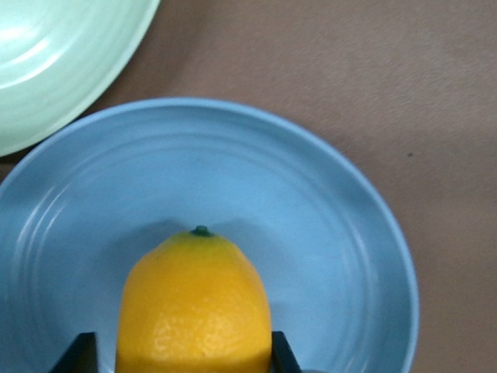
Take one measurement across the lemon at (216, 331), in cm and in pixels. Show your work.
Physical span ≈ 5.7 cm
Edge pixels: (117, 331), (271, 331)
Apparent span = 271 - 117 = 154 px
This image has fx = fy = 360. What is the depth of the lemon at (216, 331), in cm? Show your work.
Depth = focal length · physical span / apparent span = 360 · 5.7 / 154 = 13.3 cm
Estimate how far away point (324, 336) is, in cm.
17.4
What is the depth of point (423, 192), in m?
0.16
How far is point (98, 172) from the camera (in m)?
0.16
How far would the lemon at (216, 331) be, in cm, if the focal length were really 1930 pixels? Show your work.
Depth = focal length · physical span / apparent span = 1930 · 5.7 / 154 = 71.4 cm
